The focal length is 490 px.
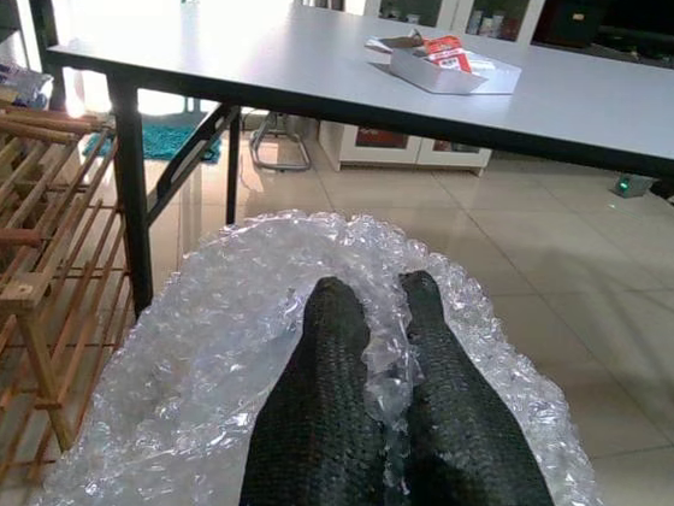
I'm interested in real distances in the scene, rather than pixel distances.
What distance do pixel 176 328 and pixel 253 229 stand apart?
0.037 meters

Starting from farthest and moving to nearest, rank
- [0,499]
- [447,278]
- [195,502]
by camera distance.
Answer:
1. [0,499]
2. [447,278]
3. [195,502]

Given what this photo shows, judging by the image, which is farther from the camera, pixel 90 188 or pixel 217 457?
pixel 90 188

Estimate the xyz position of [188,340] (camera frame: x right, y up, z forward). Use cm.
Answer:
(-3.6, -2.1, 11.6)

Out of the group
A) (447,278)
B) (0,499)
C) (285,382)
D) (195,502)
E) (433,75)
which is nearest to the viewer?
(285,382)

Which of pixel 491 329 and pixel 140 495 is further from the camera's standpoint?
pixel 491 329

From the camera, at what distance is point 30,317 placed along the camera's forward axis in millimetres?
568

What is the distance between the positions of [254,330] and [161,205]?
0.699m

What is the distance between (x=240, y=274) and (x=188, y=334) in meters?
0.021

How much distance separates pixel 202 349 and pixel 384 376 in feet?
0.193

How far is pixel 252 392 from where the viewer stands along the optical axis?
10.0cm

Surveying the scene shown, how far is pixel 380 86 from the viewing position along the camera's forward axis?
58.8cm

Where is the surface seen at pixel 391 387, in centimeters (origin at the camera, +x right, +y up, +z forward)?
(0.7, -1.9, 6.7)

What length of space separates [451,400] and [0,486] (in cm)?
98.3

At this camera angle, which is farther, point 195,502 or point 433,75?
point 433,75

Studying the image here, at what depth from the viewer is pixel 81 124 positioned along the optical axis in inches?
35.56

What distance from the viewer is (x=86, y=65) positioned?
511 millimetres

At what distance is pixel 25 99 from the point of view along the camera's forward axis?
1062 millimetres

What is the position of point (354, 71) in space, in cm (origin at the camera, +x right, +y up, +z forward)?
(2.2, 23.4, 63.1)

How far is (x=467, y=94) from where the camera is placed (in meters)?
0.612

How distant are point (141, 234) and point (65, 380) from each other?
23.6 cm

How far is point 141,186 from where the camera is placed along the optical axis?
2.159 ft

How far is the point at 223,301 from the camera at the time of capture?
121 mm
